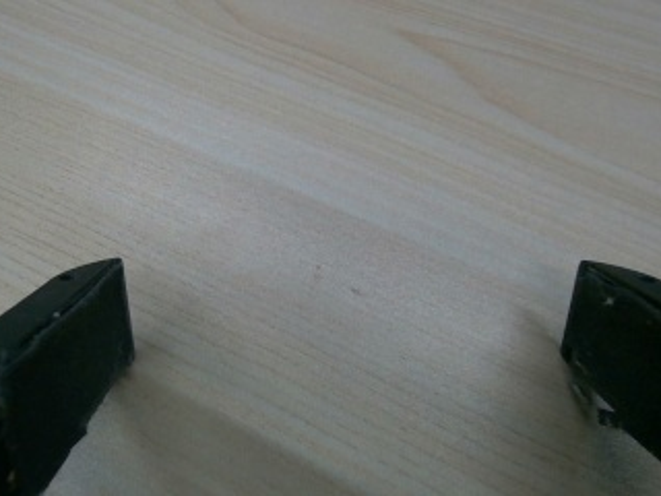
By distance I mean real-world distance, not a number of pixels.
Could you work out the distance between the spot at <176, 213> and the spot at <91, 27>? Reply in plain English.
8.1 cm
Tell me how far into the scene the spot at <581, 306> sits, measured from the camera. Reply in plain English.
Around 8.3 cm.
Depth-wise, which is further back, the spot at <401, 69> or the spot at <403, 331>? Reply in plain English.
The spot at <401, 69> is the more distant one.
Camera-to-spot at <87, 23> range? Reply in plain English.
The depth is 14.4 cm.
